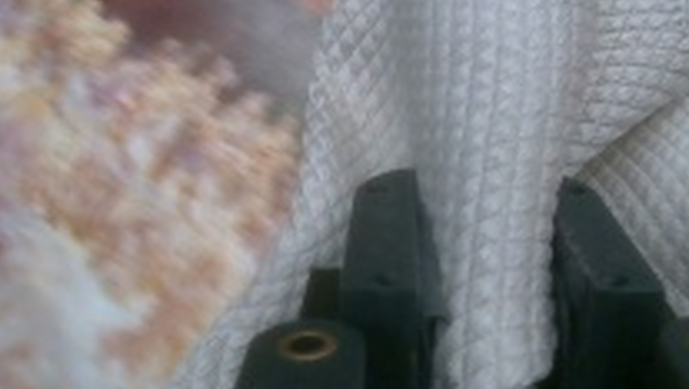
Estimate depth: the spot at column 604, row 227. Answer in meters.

0.08 m

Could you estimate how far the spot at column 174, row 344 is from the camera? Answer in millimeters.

112 mm

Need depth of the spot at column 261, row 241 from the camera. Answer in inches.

4 in

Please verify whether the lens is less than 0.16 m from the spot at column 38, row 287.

yes

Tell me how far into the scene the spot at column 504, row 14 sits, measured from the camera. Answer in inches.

3 in

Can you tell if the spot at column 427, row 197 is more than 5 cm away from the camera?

yes

